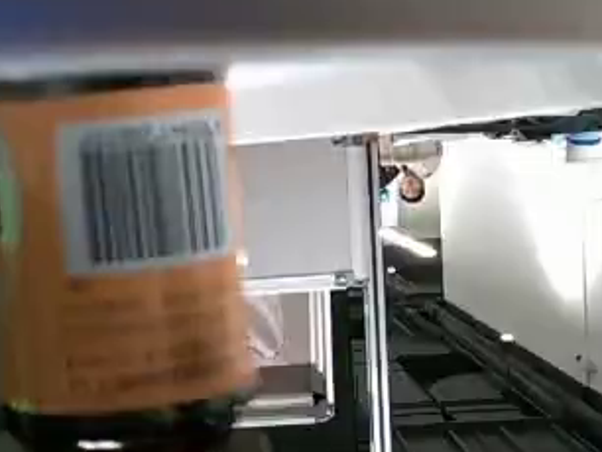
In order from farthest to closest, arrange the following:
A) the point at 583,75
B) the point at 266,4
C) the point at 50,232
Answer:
the point at 583,75 > the point at 50,232 > the point at 266,4

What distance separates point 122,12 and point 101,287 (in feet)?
0.23

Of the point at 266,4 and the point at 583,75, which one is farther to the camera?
the point at 583,75

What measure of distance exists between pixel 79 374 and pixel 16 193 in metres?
0.03

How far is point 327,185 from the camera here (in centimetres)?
53.3

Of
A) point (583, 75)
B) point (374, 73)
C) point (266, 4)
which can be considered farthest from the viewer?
point (374, 73)

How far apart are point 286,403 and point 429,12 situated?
72.2 centimetres

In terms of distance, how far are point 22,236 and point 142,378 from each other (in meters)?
0.03

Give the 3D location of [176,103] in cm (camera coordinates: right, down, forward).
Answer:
(-1.9, -1.9, 11.4)

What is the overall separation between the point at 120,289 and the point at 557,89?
0.09m

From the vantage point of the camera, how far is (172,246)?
0.376ft

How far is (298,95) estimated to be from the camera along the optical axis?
0.20 m

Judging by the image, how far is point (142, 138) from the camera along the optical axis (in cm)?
11.2

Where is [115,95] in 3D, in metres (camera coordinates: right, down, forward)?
(-0.027, -0.019, 0.109)

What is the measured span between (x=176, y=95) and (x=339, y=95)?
0.285 ft

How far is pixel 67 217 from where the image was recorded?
4.32 inches

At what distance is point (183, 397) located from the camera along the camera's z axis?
0.12 m

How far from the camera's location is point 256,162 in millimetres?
525

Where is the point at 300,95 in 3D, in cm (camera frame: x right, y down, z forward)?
(-0.1, -3.4, 19.9)

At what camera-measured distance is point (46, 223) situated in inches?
4.33

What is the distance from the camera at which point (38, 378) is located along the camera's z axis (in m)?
0.11

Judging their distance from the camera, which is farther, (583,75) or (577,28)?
(583,75)
